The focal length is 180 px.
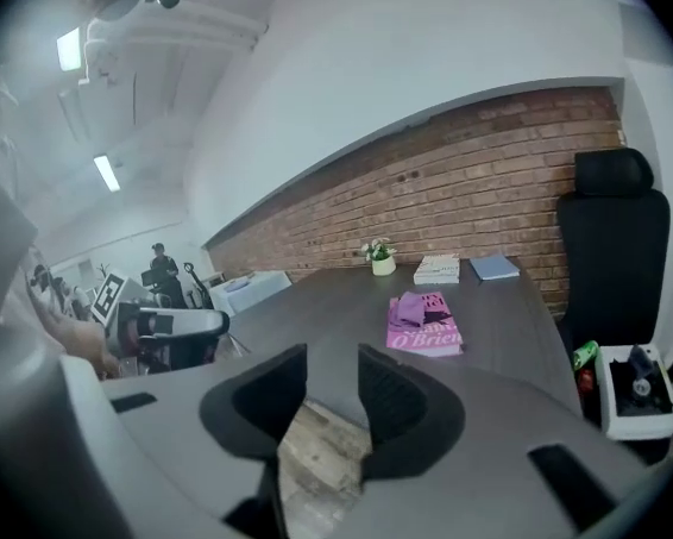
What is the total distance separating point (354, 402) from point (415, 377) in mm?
313

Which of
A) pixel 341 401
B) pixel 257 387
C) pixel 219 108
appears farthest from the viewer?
pixel 219 108

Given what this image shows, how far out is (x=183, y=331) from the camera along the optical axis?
5.55 inches

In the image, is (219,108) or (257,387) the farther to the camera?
(219,108)

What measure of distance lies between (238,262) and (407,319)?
8.709 ft

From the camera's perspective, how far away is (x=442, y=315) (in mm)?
411

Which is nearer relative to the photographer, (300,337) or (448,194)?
(300,337)

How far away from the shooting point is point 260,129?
105.1 centimetres

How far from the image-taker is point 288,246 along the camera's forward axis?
5.104ft

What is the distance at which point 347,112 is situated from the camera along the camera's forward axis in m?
0.681

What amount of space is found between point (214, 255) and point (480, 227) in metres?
4.140

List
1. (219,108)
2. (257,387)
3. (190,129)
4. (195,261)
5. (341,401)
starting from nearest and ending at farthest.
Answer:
(257,387) → (341,401) → (219,108) → (190,129) → (195,261)

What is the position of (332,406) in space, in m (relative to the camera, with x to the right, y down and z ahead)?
(-0.007, 0.264, 0.301)

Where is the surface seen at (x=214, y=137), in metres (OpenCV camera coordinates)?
(-1.430, -1.535, 1.538)

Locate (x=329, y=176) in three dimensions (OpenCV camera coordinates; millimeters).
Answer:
(-39, -582, 1041)

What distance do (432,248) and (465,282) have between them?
0.304m

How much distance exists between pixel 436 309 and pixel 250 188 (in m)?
1.609

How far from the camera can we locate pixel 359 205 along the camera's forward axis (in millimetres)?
995

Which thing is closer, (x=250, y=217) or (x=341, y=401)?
(x=341, y=401)

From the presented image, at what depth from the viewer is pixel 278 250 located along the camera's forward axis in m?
1.672

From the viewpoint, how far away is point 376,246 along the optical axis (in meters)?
0.871

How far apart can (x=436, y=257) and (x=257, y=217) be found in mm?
1667

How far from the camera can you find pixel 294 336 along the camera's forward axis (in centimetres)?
57.0
